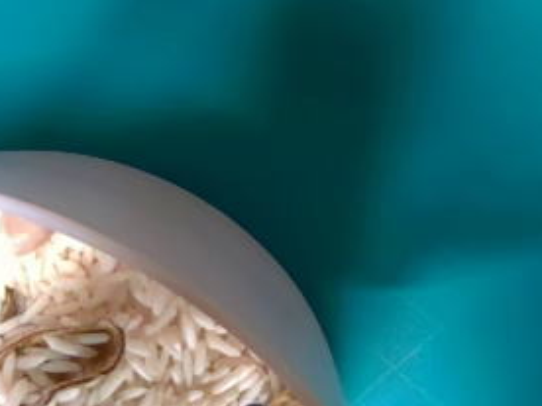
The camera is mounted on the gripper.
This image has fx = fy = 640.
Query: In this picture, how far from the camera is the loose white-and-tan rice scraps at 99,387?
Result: 10.8 centimeters
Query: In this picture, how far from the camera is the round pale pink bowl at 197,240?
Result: 9.5 centimeters
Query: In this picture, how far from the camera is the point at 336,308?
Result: 12.0 centimeters
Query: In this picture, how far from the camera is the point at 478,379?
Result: 12.1 centimeters
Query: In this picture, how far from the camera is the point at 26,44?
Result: 11.1 centimeters
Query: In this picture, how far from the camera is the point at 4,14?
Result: 11.0 centimeters
